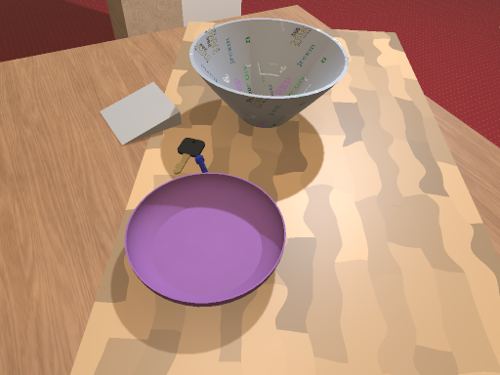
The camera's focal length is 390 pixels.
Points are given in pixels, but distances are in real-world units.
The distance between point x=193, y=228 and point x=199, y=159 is 8.3 cm.
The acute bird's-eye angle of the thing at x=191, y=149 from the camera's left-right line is 73°.
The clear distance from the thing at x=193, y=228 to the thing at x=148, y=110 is 10.1 cm.
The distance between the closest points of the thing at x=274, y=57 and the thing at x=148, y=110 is 4.6 cm.
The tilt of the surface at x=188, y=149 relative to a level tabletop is 1°.
